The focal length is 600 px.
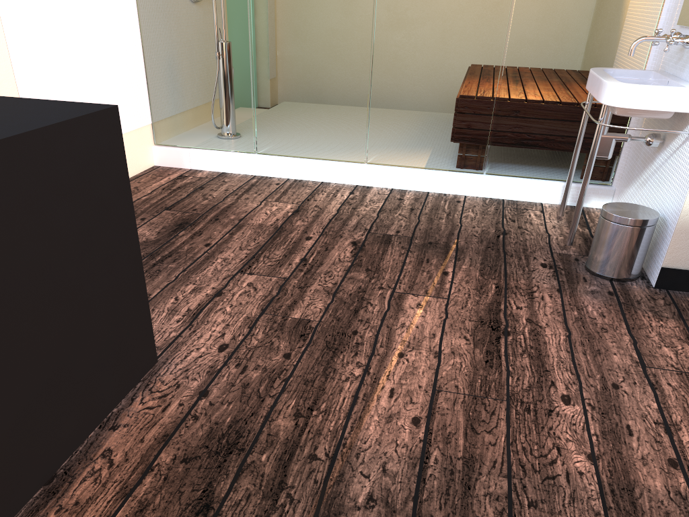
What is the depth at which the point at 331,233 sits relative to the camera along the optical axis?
284cm

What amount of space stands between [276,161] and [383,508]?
103 inches

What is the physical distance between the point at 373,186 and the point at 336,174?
0.76 ft

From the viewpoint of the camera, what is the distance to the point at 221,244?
2.67m

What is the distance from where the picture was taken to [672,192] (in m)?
2.38

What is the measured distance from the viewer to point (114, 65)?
10.7 ft

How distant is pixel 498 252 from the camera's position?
2.70 m

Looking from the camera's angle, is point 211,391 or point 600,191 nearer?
point 211,391

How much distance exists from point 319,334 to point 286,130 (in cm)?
188

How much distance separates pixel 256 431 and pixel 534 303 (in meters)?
1.21

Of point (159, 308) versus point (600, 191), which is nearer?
point (159, 308)

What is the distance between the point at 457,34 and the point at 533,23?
0.38m

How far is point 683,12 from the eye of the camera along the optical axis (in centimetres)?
256

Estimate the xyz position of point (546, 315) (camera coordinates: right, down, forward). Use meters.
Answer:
(0.74, 0.12, 2.18)

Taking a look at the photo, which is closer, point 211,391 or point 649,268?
point 211,391

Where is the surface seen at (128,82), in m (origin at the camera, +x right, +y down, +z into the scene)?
(-1.23, -1.14, 3.40)

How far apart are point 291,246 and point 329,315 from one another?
0.64 meters

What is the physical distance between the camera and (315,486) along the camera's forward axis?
141 centimetres

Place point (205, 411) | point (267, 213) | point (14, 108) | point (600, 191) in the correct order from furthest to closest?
point (600, 191) > point (267, 213) > point (205, 411) > point (14, 108)

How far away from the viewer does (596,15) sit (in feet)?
9.58

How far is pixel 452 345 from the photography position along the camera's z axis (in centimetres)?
198

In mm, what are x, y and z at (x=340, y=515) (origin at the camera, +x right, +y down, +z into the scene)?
(-10, 526, 1343)

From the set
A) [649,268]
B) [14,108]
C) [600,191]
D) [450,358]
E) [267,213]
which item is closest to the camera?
[14,108]
